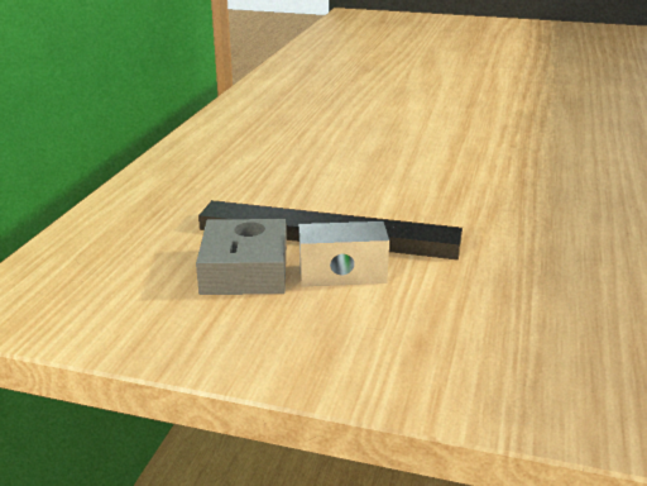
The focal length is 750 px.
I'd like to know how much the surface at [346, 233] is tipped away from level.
0°

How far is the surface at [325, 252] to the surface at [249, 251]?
5.4 cm

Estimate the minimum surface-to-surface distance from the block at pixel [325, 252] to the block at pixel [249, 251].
1.0 cm

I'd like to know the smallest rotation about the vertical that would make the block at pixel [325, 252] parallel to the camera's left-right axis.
4°

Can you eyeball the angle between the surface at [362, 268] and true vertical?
0°

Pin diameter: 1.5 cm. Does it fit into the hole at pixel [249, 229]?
Yep

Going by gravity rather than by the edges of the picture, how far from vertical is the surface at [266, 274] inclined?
0°

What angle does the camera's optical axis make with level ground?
29°

